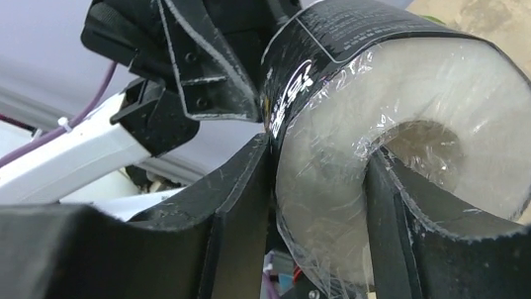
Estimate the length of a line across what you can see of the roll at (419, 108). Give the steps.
Actual size ~ 8.2 cm
Edge pixels: (276, 182), (511, 62)
Size in pixels = sqrt((511 - 276)**2 + (182 - 62)**2) = 264 px
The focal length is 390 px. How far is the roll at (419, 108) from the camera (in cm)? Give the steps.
Depth = focal length * actual size / size in pixels = 390 * 8.2 / 264 = 12.1 cm
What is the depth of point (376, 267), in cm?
10.6
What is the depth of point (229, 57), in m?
0.208
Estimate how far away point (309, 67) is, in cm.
12.8
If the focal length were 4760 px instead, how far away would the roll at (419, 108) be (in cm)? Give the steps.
Depth = focal length * actual size / size in pixels = 4760 * 8.2 / 264 = 147.8 cm
